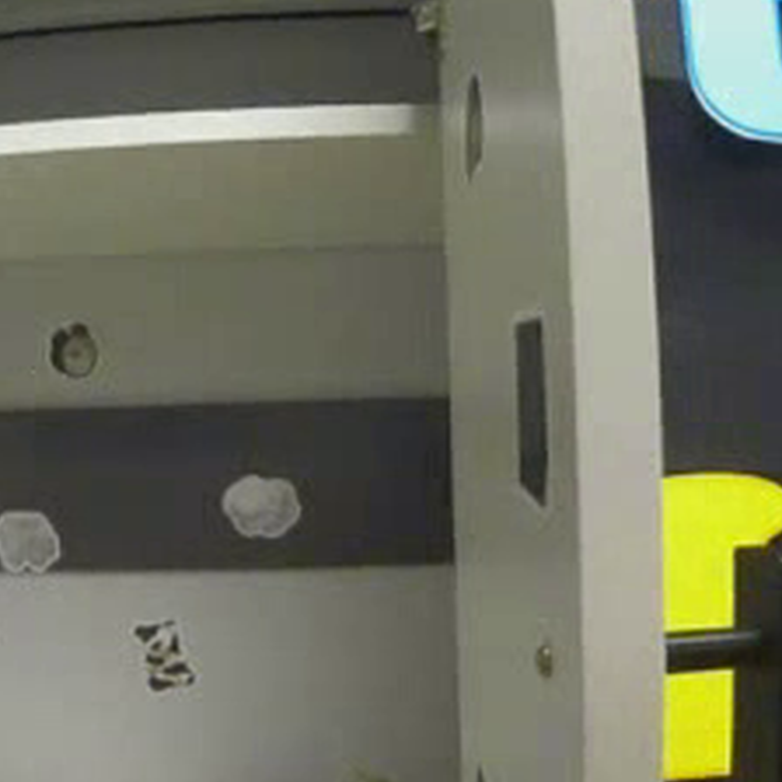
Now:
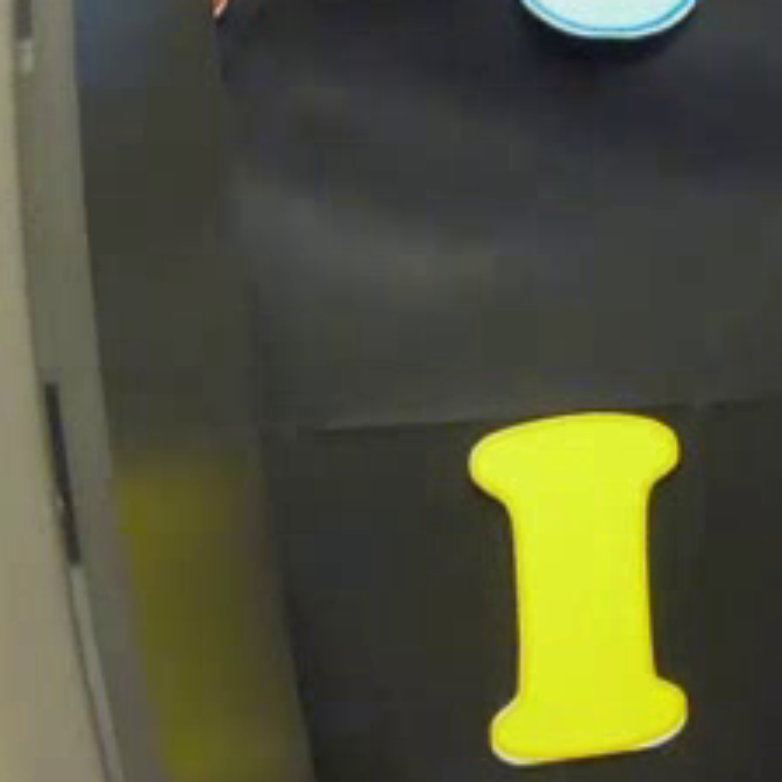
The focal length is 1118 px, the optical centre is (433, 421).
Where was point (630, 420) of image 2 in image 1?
[751, 482]
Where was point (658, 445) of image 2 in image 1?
[773, 505]
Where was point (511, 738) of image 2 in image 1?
hidden
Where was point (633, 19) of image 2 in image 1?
out of view
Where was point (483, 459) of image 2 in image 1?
hidden
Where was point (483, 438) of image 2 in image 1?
hidden
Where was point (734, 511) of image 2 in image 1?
out of view
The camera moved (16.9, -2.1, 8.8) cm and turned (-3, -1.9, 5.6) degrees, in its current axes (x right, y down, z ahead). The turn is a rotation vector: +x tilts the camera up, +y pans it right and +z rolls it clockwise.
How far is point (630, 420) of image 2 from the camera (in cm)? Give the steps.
In image 1: (751, 482)
Lens distortion: too large to triangulate
Depth by eye ≈ 94.7 cm
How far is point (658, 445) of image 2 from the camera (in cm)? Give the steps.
In image 1: (773, 505)
Lens distortion: too large to triangulate
Depth by eye ≈ 95.1 cm
